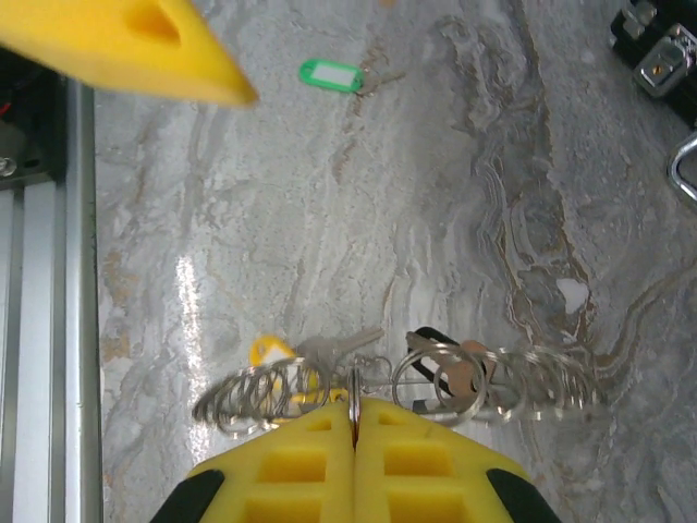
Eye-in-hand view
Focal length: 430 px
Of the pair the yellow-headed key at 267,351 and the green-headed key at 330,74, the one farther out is the green-headed key.
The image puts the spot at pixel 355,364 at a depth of 9.9 inches.
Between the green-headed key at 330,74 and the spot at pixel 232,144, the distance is 3.5 inches.
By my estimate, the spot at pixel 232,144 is 11.8 inches from the camera.
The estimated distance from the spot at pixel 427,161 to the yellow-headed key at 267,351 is 6.4 inches.
